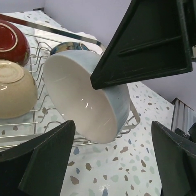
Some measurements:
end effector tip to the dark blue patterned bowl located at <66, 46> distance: 11.6 in
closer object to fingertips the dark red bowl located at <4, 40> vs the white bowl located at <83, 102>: the white bowl
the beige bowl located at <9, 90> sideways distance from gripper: left 7.2 in
